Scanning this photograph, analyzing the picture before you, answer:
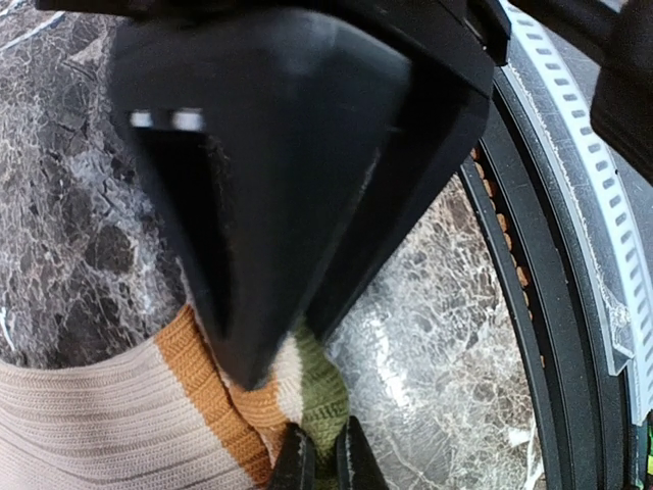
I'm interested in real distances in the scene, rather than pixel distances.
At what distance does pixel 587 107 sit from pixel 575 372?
0.504 feet

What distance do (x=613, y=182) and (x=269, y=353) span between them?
209 millimetres

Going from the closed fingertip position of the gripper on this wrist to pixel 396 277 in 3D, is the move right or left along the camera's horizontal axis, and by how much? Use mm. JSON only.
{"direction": "right", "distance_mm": 24}

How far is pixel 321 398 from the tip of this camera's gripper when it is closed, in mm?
16

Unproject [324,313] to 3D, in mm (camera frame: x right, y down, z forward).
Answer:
(2, 16, 82)

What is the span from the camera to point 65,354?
8.9 cm

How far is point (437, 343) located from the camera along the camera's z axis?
115mm

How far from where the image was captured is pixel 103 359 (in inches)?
3.61

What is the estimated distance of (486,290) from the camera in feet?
0.40

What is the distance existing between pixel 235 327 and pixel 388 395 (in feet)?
0.21

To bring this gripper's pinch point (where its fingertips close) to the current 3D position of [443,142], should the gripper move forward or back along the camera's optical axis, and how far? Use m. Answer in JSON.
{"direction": "back", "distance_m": 0.033}

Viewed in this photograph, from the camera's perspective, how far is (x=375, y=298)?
0.11m

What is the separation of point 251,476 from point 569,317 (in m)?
0.15

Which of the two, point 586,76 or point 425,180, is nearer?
point 425,180

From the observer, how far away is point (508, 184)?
0.14m

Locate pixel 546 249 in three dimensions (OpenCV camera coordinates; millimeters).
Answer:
(102, 1, 134)

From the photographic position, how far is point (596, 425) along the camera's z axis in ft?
0.42

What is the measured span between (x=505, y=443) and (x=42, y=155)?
0.21m

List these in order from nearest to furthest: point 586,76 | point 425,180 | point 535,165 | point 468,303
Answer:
point 425,180, point 468,303, point 535,165, point 586,76

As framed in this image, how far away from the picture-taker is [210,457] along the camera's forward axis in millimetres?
90

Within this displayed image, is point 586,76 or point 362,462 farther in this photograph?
point 586,76

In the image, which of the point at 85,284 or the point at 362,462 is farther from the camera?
the point at 85,284

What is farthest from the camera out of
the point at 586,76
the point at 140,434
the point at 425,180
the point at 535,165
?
the point at 586,76

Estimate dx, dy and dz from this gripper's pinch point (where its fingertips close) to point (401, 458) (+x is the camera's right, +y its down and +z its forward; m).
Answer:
(0.027, 0.021, 0.013)

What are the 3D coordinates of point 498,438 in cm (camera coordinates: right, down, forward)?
(7.3, 7.8, 11.4)

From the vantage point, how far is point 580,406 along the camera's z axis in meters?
0.13

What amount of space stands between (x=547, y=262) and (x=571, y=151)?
0.07m
